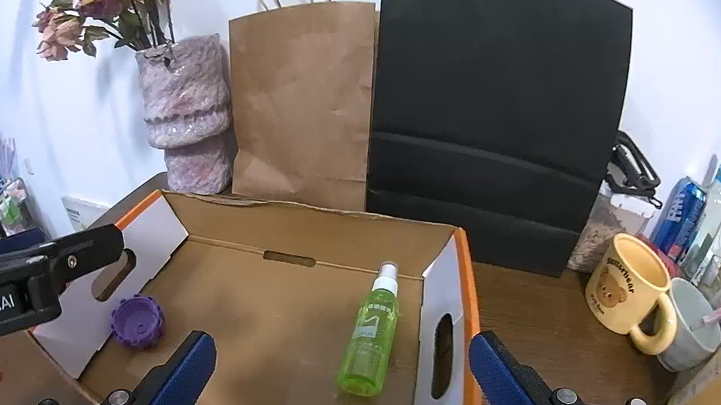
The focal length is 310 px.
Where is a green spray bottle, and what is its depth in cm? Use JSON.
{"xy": [362, 370], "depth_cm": 18.4}
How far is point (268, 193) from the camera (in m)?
0.403
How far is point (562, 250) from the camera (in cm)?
28.3
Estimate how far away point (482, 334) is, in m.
0.100
